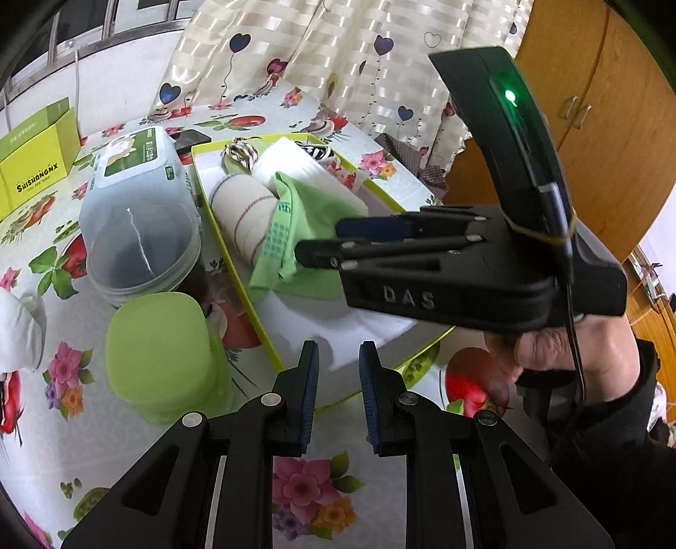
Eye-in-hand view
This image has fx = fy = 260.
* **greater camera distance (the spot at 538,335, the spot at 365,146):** spot at 365,146
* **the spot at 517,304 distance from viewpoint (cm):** 6.8
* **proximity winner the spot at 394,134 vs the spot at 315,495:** spot at 315,495
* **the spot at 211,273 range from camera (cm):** 17.4
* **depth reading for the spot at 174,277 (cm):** 10.5
